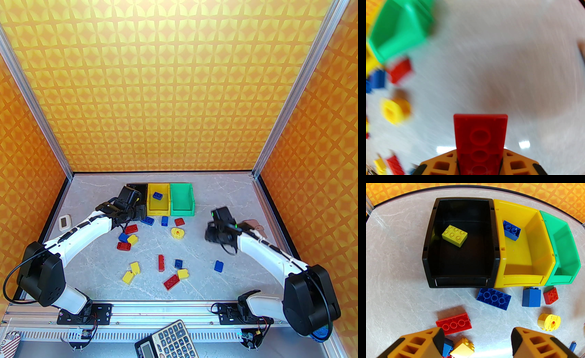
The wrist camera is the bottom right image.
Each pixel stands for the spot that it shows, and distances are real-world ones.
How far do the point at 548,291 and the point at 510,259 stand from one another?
0.131 meters

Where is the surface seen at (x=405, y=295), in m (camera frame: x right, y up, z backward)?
(-0.156, -0.048, -0.220)

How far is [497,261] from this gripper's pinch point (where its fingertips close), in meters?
0.112

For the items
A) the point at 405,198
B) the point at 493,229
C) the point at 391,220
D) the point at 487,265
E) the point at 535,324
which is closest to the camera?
the point at 493,229

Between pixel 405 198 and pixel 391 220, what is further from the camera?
pixel 405 198

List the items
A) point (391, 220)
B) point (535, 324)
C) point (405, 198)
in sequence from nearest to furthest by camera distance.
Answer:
point (535, 324), point (391, 220), point (405, 198)

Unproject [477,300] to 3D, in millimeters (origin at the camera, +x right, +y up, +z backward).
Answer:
(5, -54, -234)

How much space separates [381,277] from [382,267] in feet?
0.082

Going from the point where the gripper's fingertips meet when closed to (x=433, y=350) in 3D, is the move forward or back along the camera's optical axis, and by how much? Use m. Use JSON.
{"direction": "back", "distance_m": 0.031}

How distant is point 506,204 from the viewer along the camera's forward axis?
0.666ft

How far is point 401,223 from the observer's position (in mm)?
256

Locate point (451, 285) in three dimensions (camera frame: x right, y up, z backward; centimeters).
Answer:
(-4.2, -2.0, -20.3)

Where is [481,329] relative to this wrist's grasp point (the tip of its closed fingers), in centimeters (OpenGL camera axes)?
(1.9, -7.0, -13.0)

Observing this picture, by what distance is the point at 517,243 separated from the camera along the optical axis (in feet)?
0.874

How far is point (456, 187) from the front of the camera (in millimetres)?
319

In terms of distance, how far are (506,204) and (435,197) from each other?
0.752 ft

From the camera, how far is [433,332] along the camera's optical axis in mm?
76

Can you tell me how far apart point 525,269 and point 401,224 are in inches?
14.18

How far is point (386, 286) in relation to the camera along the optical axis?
8.58 inches

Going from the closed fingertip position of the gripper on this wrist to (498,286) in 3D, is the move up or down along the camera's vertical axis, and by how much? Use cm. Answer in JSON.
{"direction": "up", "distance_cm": 2.4}

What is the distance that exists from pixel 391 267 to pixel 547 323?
0.401m

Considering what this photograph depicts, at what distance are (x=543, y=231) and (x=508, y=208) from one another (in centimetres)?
9.2

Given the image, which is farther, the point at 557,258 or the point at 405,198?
the point at 405,198

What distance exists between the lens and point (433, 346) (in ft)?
0.205

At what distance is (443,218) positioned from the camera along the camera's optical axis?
0.242 m

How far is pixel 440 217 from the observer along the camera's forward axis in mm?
220

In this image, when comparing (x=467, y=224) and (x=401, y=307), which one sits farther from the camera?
(x=467, y=224)
